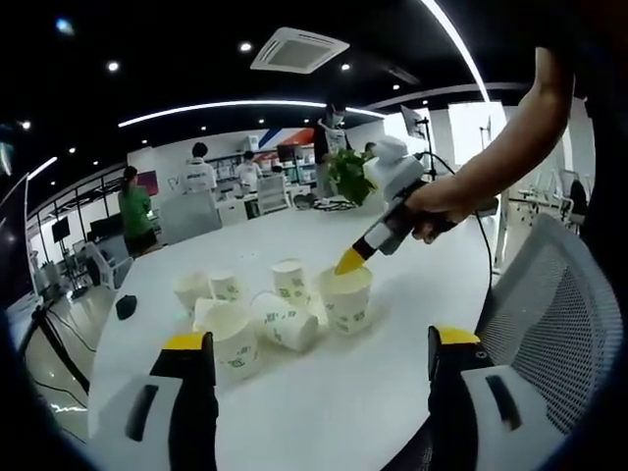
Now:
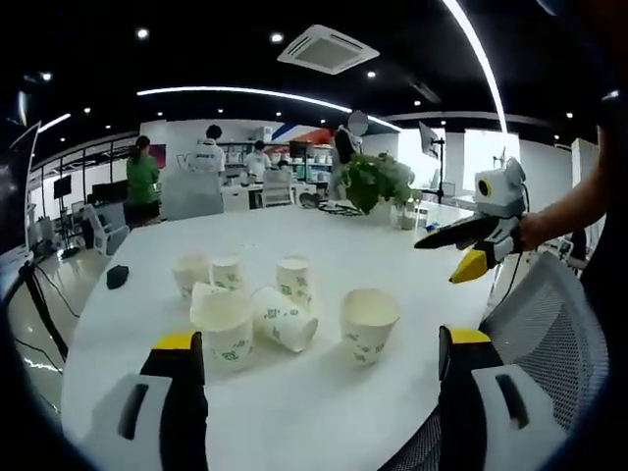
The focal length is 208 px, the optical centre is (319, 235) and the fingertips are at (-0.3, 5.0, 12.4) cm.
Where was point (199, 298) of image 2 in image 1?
[201, 313]
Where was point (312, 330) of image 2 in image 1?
[313, 328]
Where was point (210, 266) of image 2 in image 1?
[209, 281]
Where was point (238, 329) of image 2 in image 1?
[239, 335]
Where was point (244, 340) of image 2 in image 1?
[247, 345]
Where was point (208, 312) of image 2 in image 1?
[210, 324]
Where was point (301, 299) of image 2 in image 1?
[300, 300]
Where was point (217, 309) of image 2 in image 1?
[218, 320]
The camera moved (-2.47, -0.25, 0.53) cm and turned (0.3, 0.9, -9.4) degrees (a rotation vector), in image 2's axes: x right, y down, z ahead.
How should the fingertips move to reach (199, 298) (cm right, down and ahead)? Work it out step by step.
Match in image 1: (201, 313)
Lens distortion: too large to triangulate
Estimated depth ≈ 24.3 cm
Right of the camera ≈ -16.6 cm
Down from the camera ≈ 8.8 cm
Offset = (right, down, depth) - fingertips = (-16.6, 8.8, 24.3) - (-0.3, 5.0, 12.4) = (-16.3, 3.8, 11.9) cm
Would the fingertips close on that exact spot? no
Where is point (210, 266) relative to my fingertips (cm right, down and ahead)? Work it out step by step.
Match in image 1: (209, 281)
Lens distortion: too large to triangulate
Estimated depth ≈ 31.3 cm
Right of the camera ≈ -18.3 cm
Down from the camera ≈ 5.3 cm
Offset = (right, down, depth) - fingertips = (-18.3, 5.3, 31.3) - (-0.3, 5.0, 12.4) = (-18.0, 0.3, 18.9) cm
Would the fingertips close on that exact spot? no
